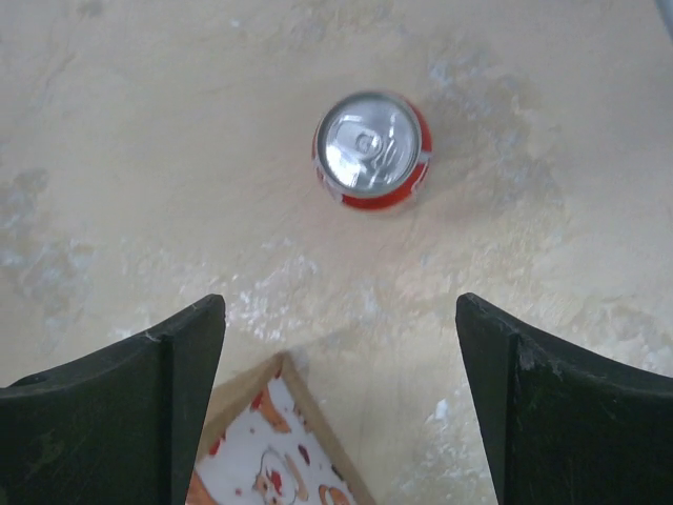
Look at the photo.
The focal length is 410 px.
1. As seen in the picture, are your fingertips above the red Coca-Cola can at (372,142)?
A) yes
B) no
B) no
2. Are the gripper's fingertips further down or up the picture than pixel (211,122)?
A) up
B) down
B) down
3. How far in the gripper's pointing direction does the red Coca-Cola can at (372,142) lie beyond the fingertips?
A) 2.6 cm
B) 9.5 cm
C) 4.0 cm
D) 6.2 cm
B) 9.5 cm
